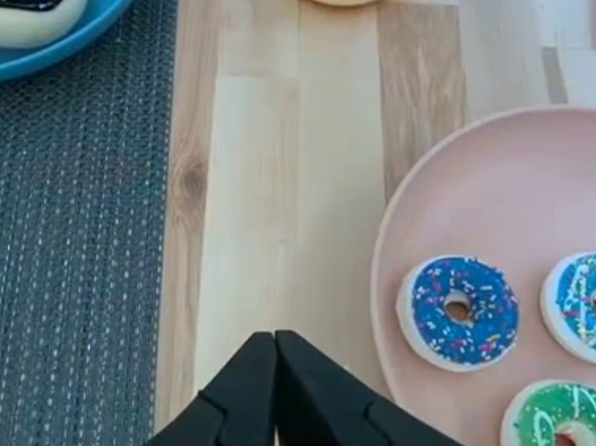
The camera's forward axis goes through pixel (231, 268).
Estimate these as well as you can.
Question: where is the small blue sprinkled donut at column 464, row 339 relative to the camera? answer as x, y, z in metres, using x right, y down, z forward.
Answer: [0.095, 0.029, 0.207]

